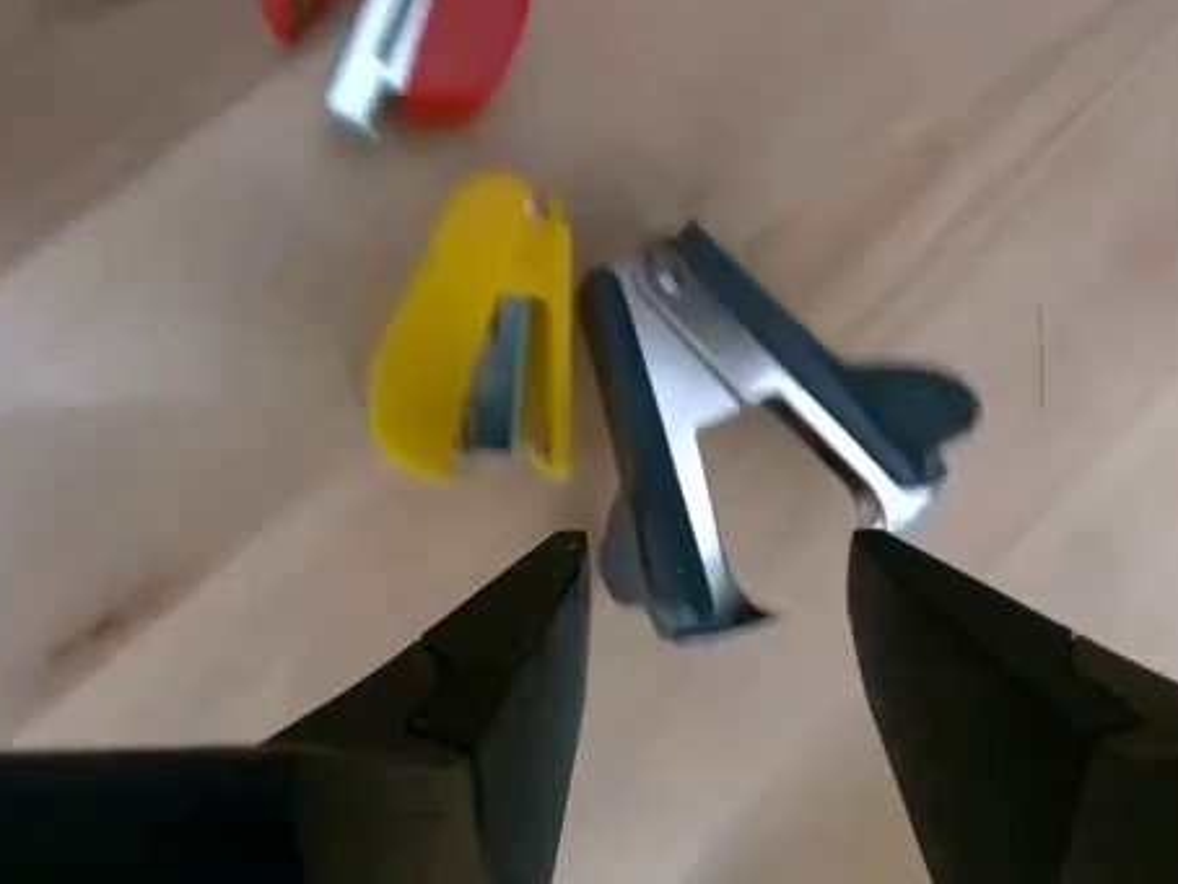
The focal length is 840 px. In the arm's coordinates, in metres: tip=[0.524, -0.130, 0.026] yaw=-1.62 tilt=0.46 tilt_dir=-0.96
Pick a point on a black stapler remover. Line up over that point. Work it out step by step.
Black stapler remover: at (681, 397)
Spot straight below the gripper: (727, 557)
Error right in the image ≈ -0.004 m
Error up in the image ≈ 0.021 m
Image right, in the arm's axes = (cos(yaw), sin(yaw)) = (cos(-1.62), sin(-1.62)) = (-0.049, -0.999)
Image up, in the arm's axes = (-sin(yaw), cos(yaw)) = (0.999, -0.049)
Move = error right × image right + error up × image up = -0.004 × (-0.049, -0.999) + 0.021 × (0.999, -0.049) = (0.021, 0.003) m
Goal = tip + move = (0.524, -0.130) + (0.021, 0.003) = (0.545, -0.127) m
Distance to move = √(0.021² + 0.003²) = 0.021 m
Lined up before moving (within 0.02 m)? 0.021 ≥ 0.02, so no
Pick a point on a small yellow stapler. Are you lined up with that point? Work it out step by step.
Small yellow stapler: at (481, 353)
Spot straight below the gripper: (727, 557)
Error right in the image ≈ -0.030 m
Error up in the image ≈ 0.027 m
Image right, in the arm's axes = (cos(yaw), sin(yaw)) = (cos(-1.62), sin(-1.62)) = (-0.049, -0.999)
Image up, in the arm's axes = (-sin(yaw), cos(yaw)) = (0.999, -0.049)
Move = error right × image right + error up × image up = -0.030 × (-0.049, -0.999) + 0.027 × (0.999, -0.049) = (0.028, 0.029) m
Goal = tip + move = (0.524, -0.130) + (0.028, 0.029) = (0.552, -0.101) m
Distance to move = √(0.028² + 0.029²) = 0.040 m
Lined up (within 0.02 m)? 0.040 ≥ 0.02, so no
